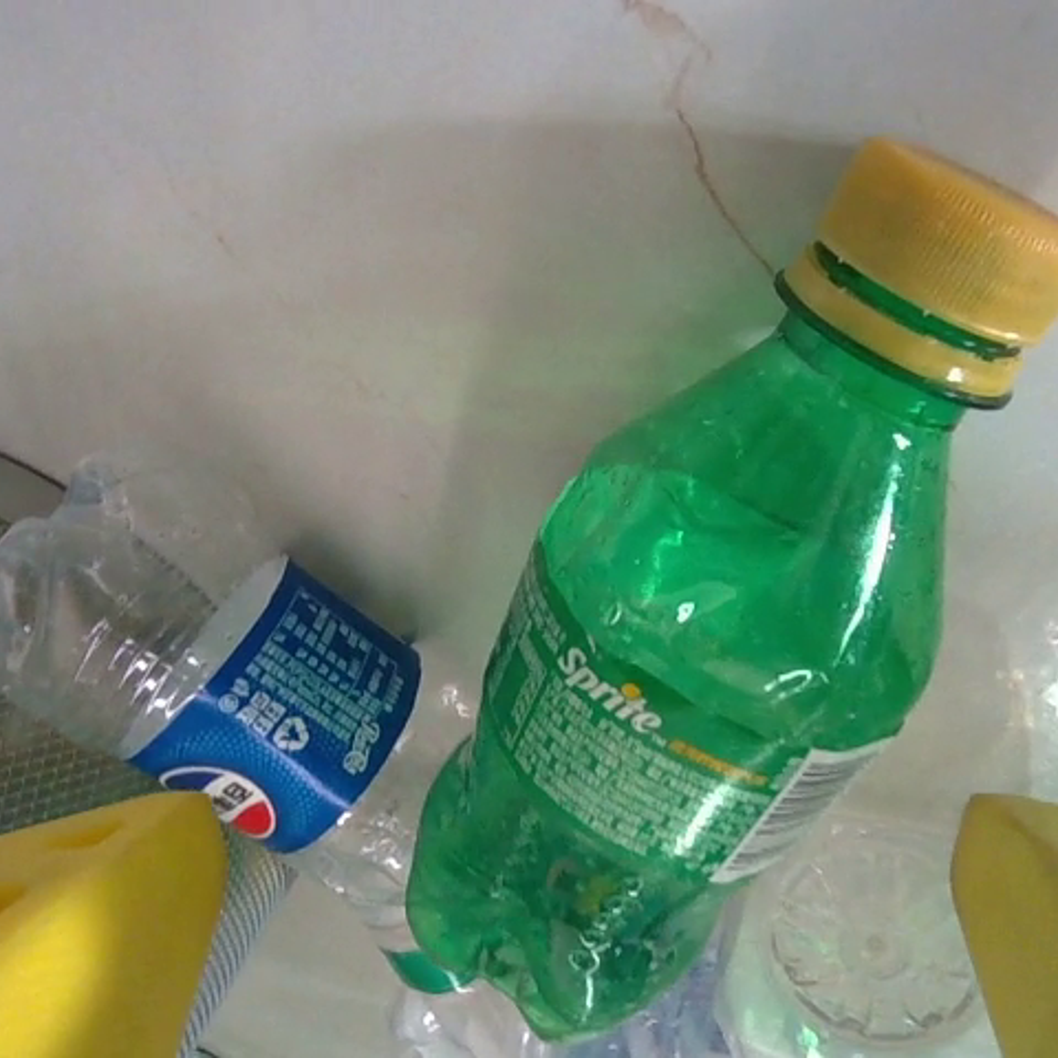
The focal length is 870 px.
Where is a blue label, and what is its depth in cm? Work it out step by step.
Location: (289, 728)
Opposite edges: (222, 666), (368, 784)
Apparent size = sqrt((368 - 222)^2 + (784 - 666)^2) = 188 px
Physical size ≈ 4.0 cm
Depth = focal length * physical size / apparent size = 870 * 4.0 / 188 = 18.5 cm
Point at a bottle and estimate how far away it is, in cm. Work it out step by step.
Location: (721, 633)
Opposite edges: (562, 493), (918, 693)
Apparent size = sqrt((918 - 562)^2 + (693 - 493)^2) = 408 px
Physical size ≈ 5.4 cm
Depth = focal length * physical size / apparent size = 870 * 5.4 / 408 = 11.5 cm
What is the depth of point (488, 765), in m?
0.138
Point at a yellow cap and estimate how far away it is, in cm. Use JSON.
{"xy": [970, 252], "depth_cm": 8.9}
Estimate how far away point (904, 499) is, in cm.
10.3
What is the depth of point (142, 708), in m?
0.174
